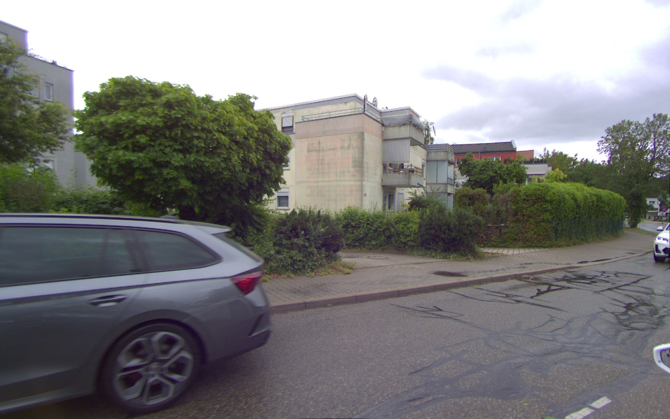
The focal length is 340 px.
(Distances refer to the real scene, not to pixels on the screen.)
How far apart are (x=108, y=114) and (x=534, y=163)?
4612 centimetres

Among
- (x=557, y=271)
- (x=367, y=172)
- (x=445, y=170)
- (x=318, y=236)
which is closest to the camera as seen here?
(x=318, y=236)

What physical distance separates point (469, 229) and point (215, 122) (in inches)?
332

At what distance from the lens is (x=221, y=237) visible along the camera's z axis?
3071 mm

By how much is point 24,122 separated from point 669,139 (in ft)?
178

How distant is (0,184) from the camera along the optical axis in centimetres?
670

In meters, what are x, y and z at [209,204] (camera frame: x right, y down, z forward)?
(-2.82, -0.16, 7.60)

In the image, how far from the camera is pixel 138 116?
6.38 meters

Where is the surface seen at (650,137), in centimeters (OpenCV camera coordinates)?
(3396, -774, 3727)

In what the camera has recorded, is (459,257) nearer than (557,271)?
No

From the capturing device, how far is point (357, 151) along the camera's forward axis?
1936 cm

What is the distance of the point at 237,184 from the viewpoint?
25.0 feet

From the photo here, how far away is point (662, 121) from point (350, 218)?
42958mm

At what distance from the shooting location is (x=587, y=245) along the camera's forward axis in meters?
16.2

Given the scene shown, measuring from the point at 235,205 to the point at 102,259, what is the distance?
5.51 metres

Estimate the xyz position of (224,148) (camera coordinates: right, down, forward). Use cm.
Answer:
(-230, -125, 700)

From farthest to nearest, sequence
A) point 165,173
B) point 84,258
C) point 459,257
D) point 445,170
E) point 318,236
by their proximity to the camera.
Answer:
point 445,170
point 459,257
point 318,236
point 165,173
point 84,258

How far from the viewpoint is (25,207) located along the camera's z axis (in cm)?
637

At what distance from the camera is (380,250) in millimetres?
13519

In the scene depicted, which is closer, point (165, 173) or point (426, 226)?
point (165, 173)

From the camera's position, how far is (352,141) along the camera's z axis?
19.5 meters

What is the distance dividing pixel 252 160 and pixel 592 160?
154 feet

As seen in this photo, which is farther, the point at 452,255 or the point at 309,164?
the point at 309,164
